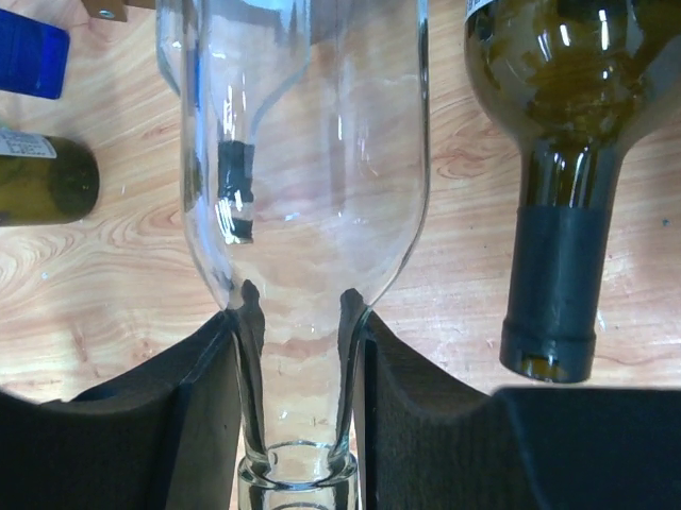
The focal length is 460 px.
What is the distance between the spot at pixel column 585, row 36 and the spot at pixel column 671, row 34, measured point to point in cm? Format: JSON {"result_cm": 2.0}
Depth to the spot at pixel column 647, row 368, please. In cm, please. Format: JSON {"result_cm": 22.0}
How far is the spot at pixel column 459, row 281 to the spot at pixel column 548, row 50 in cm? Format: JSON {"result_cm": 14.3}
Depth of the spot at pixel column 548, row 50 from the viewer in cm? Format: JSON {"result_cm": 13.0}
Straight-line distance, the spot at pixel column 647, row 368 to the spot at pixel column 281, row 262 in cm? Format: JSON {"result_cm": 20.2}
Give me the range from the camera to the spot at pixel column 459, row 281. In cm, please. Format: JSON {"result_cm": 25.4}
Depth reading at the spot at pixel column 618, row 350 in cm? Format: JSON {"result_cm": 22.4}
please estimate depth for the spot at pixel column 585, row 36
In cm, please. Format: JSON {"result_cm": 12.5}
